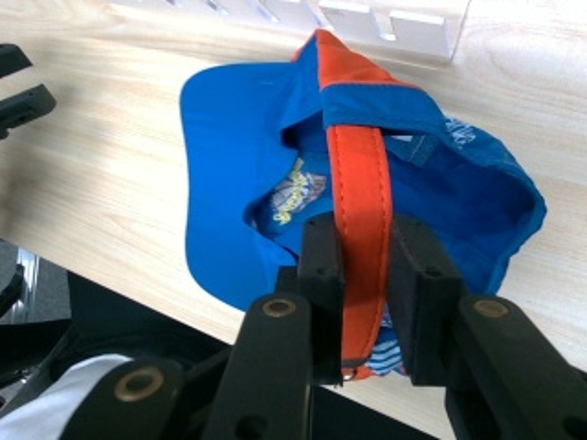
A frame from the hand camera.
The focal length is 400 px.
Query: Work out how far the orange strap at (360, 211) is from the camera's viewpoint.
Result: Roughly 10.4 centimeters.
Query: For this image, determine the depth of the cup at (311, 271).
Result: I can't find the cup in this picture.
